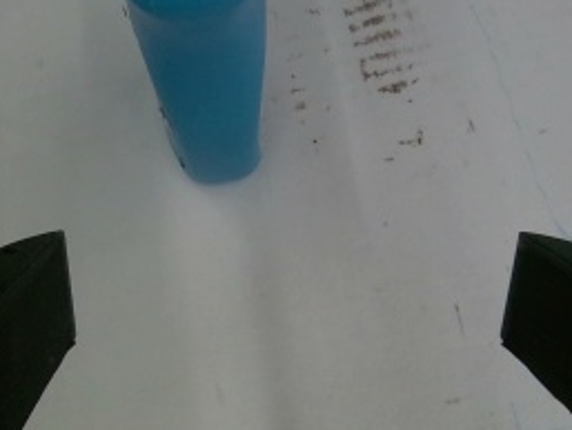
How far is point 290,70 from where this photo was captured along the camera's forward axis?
28.1cm

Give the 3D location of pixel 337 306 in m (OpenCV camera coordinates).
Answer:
(0.025, 0.046, 0.246)

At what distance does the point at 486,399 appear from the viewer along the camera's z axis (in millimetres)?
239

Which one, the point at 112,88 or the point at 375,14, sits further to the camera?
the point at 375,14

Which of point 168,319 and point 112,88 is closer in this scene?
point 168,319

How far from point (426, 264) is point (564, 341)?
0.17m

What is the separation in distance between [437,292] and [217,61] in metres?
0.16

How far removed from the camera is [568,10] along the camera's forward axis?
30.5 centimetres

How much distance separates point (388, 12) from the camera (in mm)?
296

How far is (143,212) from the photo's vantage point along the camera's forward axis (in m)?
0.25

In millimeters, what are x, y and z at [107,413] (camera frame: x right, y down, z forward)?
(-86, 96, 224)

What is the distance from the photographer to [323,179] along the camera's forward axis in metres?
0.26

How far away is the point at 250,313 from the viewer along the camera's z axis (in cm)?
24.2

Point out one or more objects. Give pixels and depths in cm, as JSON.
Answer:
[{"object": "bottle", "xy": [205, 67], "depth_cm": 16.9}]

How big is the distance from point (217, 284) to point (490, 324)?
0.453 feet

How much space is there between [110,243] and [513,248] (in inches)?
8.25

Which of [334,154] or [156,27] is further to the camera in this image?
[334,154]

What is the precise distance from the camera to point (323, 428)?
0.23 meters
